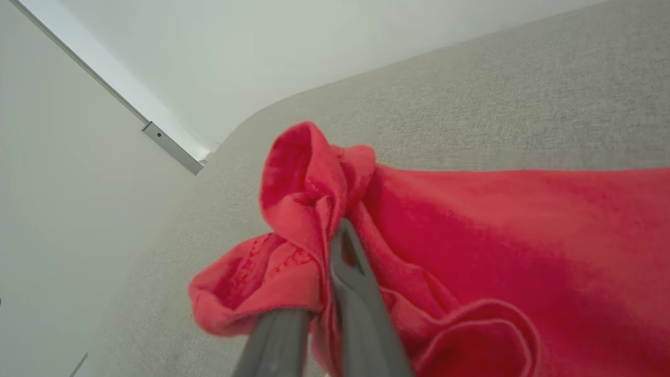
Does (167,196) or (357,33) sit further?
(167,196)

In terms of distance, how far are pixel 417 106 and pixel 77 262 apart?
3.233 feet

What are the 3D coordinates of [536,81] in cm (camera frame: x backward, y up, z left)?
(-23.8, 7.9, -15.0)

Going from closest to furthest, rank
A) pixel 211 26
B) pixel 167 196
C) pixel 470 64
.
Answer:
1. pixel 470 64
2. pixel 211 26
3. pixel 167 196

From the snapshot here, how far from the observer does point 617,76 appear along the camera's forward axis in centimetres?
19.7

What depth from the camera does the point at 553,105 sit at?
0.21 m

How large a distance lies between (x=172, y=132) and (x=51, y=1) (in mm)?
438

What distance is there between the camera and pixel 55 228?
816 mm

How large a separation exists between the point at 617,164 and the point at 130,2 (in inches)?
37.37

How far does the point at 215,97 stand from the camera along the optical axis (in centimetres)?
87.4

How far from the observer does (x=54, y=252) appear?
0.80 metres

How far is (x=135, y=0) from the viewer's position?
0.74 m

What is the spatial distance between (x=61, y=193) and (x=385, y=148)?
95.8 centimetres

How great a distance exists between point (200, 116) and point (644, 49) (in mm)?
977

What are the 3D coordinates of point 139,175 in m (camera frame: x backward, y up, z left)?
(-1.044, 0.041, 0.643)

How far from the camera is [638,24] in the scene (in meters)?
0.23

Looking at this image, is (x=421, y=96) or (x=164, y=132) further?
(x=164, y=132)

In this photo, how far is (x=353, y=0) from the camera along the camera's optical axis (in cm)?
53.8

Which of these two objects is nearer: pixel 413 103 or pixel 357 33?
pixel 413 103

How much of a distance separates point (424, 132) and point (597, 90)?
115mm

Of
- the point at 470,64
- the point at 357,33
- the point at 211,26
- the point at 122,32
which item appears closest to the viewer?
the point at 470,64

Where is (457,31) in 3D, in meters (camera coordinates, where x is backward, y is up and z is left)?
(-0.503, 0.240, -0.188)

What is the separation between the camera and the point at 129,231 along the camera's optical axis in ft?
3.33
